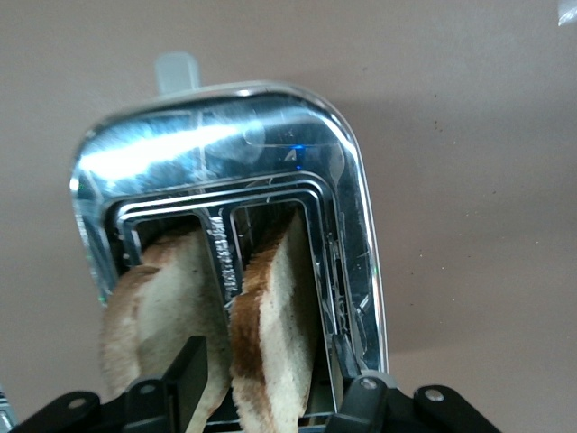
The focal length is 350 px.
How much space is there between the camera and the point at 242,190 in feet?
0.534

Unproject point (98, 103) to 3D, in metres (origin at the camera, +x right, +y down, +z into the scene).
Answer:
(-0.187, -0.113, 0.336)

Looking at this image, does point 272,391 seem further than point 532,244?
No

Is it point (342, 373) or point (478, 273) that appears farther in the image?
point (478, 273)

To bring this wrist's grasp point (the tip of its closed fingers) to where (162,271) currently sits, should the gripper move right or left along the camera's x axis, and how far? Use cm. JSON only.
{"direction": "left", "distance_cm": 5.1}

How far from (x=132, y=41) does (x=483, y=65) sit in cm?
31.9

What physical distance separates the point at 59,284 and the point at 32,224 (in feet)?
0.242

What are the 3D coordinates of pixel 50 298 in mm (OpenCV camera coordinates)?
(-281, 91, 403)

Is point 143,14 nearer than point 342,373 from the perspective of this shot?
No

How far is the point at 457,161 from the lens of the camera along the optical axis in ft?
1.089

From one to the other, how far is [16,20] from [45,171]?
0.139 m

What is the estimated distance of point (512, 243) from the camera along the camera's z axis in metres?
0.351

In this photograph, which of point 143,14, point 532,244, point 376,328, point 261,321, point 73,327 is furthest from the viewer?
point 73,327

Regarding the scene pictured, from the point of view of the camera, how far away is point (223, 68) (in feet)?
1.053

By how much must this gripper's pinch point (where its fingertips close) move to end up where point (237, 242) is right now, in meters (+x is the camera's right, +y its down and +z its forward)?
(-0.016, -0.051, 0.009)

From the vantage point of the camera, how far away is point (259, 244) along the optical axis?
0.608ft

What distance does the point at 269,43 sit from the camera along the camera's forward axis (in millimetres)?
313

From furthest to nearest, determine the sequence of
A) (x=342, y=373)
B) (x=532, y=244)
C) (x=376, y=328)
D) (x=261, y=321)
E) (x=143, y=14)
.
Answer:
(x=532, y=244), (x=143, y=14), (x=376, y=328), (x=261, y=321), (x=342, y=373)

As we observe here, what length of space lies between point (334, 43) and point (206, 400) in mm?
295

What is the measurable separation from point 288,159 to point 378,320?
3.83 inches

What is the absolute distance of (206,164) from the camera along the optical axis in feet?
0.523

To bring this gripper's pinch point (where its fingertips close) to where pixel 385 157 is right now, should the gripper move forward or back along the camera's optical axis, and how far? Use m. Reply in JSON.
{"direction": "forward", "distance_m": 0.171}

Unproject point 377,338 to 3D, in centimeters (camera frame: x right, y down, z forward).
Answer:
(4.6, 6.4, 18.8)

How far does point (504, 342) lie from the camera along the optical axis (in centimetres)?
38.4

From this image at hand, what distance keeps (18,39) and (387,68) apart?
0.342 metres

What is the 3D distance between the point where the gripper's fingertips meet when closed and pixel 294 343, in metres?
0.021

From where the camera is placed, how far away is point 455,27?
0.985ft
